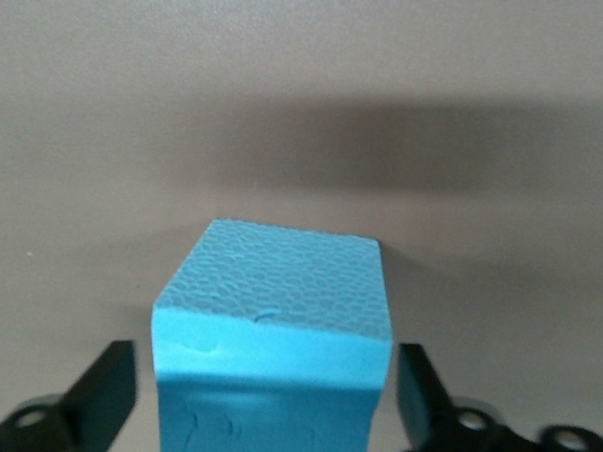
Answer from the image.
How far is the carried blue block at pixel (269, 358) from where the picture was taken?
Roughly 120 mm.
